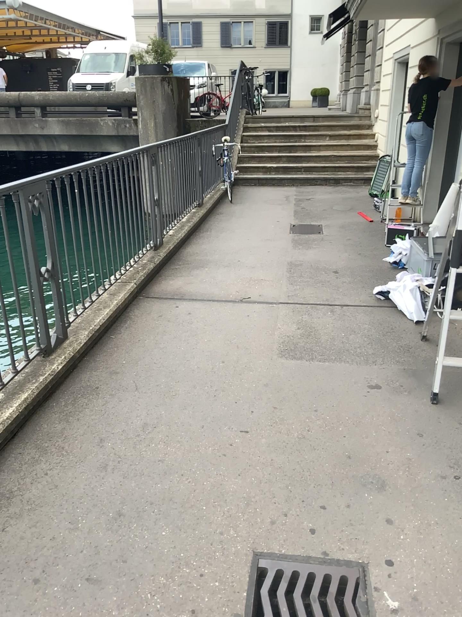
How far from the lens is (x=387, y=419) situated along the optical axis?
103 inches

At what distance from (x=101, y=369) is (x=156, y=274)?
1786mm

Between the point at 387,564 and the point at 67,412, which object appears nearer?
the point at 387,564

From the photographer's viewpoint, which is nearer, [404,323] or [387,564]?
[387,564]

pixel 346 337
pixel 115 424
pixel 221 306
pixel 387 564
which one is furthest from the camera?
pixel 221 306

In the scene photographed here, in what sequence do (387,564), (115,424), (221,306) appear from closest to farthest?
(387,564)
(115,424)
(221,306)

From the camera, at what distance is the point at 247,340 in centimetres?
351

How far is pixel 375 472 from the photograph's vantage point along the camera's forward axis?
7.43 ft

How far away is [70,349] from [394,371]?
1.96 metres

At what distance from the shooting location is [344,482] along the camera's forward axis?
2215mm

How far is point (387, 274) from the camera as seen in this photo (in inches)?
187

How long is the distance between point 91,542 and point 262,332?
6.51ft

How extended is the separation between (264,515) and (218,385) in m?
1.00

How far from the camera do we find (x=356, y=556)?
1.87 metres

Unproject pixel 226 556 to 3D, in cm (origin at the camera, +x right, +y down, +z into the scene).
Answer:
(-1, 93, 187)

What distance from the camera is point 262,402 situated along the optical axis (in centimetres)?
279

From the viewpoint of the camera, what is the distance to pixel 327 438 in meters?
2.49

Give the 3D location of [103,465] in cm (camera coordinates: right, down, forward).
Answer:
(-57, 74, 231)

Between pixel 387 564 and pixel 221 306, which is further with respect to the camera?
pixel 221 306

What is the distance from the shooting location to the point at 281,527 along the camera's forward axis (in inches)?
78.5

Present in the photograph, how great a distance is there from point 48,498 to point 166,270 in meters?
2.98

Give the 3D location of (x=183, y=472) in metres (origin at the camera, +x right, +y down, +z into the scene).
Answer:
(-0.21, 0.76, 2.27)

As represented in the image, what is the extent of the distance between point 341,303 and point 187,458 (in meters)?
2.19
